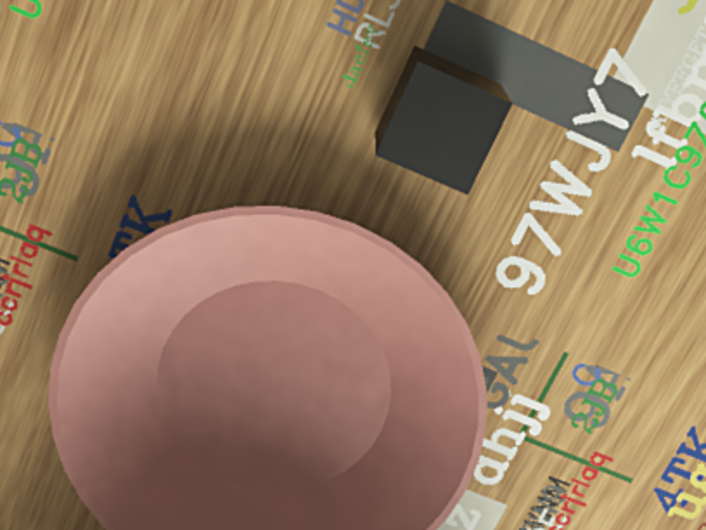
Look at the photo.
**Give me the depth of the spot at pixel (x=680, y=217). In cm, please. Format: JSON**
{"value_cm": 36.2}

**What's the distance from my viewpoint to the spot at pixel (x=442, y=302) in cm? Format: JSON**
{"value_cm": 35.1}

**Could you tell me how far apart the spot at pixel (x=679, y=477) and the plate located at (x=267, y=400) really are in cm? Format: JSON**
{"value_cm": 16.3}

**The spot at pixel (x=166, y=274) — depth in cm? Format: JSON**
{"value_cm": 35.9}

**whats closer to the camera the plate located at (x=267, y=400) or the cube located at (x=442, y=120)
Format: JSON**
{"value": "cube"}

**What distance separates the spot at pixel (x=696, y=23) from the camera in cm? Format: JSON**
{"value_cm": 33.8}

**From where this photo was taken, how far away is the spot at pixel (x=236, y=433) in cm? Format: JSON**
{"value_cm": 39.2}

